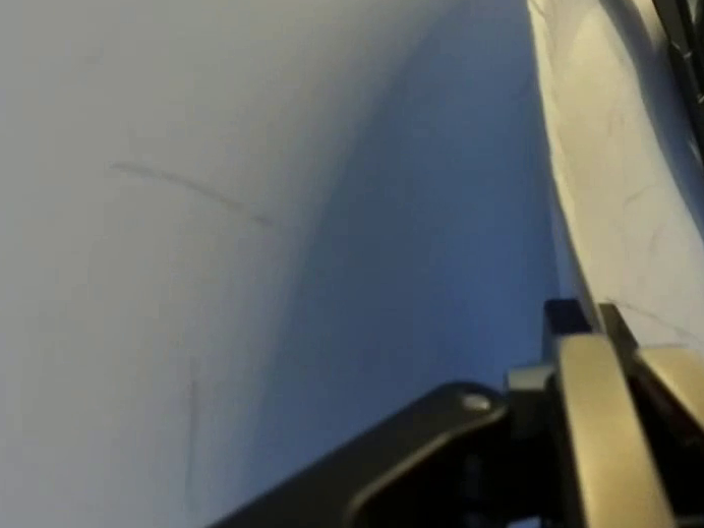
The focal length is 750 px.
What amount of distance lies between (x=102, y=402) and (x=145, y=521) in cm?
2.2

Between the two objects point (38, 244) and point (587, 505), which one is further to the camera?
point (38, 244)

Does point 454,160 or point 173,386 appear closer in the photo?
point 173,386

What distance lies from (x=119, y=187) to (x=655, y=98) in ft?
0.542

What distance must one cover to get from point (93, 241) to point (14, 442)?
0.033 meters

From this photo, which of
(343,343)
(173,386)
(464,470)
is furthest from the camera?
(343,343)

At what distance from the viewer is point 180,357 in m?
0.139

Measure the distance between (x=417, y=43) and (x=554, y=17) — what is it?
43 mm

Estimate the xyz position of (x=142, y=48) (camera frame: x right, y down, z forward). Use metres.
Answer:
(-0.037, -0.039, 0.139)

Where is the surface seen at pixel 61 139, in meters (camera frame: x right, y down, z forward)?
(-0.047, -0.021, 0.131)

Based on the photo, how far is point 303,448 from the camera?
151 mm

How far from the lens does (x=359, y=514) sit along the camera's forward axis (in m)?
0.094

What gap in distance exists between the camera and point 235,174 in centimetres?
14.8

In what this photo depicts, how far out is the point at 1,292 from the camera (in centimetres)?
12.5

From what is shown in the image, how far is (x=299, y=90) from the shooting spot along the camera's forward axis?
157 mm

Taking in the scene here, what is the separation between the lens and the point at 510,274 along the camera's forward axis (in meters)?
0.187

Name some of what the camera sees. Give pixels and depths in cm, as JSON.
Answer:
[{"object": "white round fluted disposable plate", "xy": [608, 171], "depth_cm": 20.5}]

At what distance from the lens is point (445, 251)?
6.89 inches
